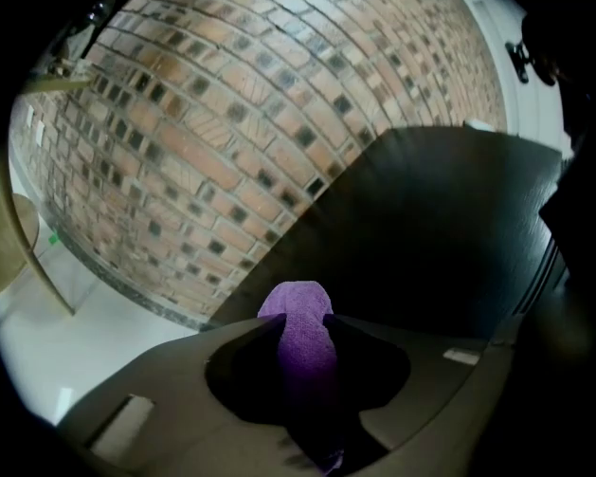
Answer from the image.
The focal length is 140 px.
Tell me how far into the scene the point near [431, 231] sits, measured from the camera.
Depth: 111 mm.
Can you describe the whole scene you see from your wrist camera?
I see a purple cloth-like item between my dark gripper fingers, with a large dark flat-sided surface just beyond it. Behind that is a wall with a brick pattern in reddish, tan and dark tones. A pale floor shows at the left, and the edges of the view are black.
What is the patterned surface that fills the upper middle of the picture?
It is a wall with a brick pattern.
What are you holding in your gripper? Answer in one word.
Cloth
